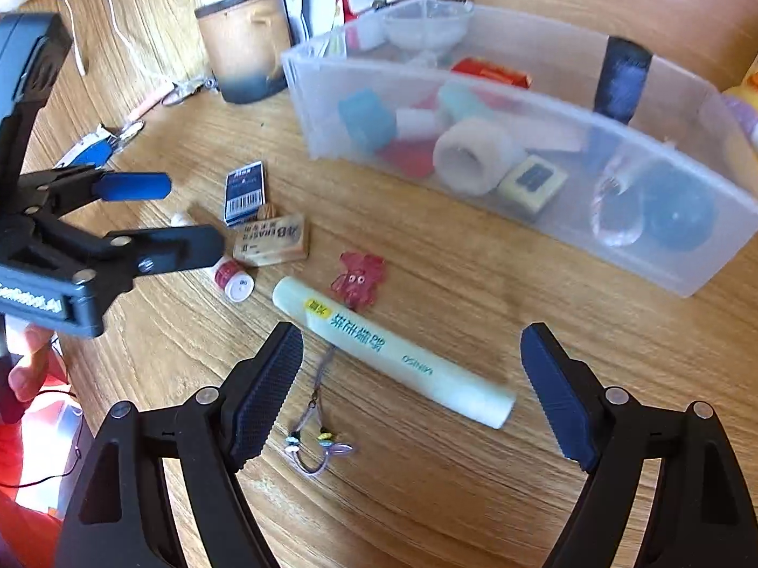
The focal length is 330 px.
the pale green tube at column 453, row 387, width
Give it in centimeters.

1.5 centimeters

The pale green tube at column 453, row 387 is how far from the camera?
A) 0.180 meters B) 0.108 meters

B

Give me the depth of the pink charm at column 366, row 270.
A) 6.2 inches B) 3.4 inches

A

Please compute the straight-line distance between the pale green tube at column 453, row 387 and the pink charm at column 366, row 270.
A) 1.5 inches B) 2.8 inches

B

